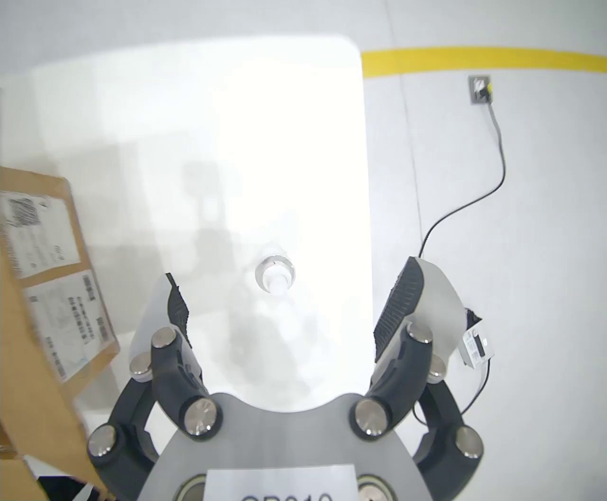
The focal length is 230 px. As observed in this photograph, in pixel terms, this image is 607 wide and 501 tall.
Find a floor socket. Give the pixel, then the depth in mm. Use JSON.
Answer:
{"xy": [480, 88], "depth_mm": 925}

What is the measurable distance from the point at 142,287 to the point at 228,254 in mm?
119

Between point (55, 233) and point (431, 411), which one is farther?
point (55, 233)

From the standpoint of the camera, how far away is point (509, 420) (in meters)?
1.10

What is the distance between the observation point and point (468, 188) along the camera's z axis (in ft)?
3.08

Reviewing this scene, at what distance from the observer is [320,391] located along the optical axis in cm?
34.9

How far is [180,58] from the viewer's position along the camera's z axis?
0.26 meters

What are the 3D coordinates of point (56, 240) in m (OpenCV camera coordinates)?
(-0.248, -0.004, 0.226)

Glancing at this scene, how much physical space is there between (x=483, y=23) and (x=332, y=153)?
1.33 meters

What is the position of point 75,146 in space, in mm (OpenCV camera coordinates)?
(-264, -117, 261)

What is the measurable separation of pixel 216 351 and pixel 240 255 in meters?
0.14

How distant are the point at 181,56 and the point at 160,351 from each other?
33.5 cm

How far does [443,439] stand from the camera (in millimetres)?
62

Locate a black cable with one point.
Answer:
[504, 170]

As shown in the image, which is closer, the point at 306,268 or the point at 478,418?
the point at 306,268

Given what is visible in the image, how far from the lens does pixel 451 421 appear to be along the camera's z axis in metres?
0.07

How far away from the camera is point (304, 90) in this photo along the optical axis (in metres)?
0.29

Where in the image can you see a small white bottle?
(274, 276)

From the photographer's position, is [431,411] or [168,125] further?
[168,125]

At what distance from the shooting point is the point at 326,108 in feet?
0.97
